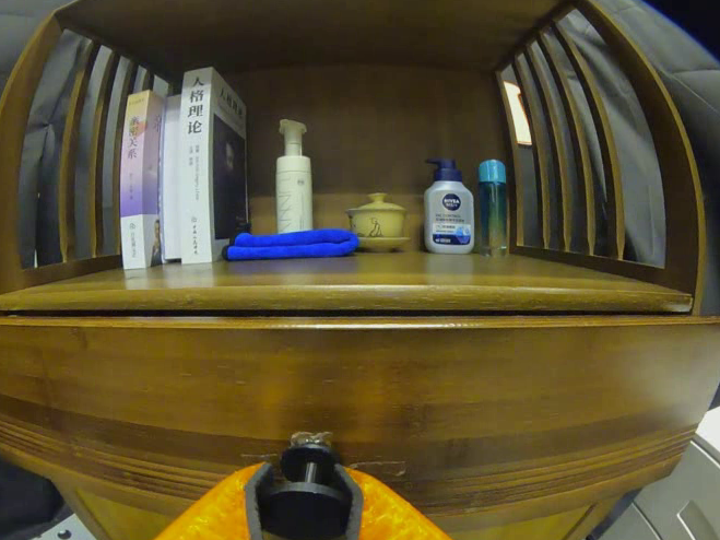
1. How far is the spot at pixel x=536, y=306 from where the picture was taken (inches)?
6.2 inches.
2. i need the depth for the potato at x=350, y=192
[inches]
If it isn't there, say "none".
none
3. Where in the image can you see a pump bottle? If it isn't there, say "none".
x=448, y=209
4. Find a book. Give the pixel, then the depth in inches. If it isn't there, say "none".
x=211, y=165, 13.7 inches
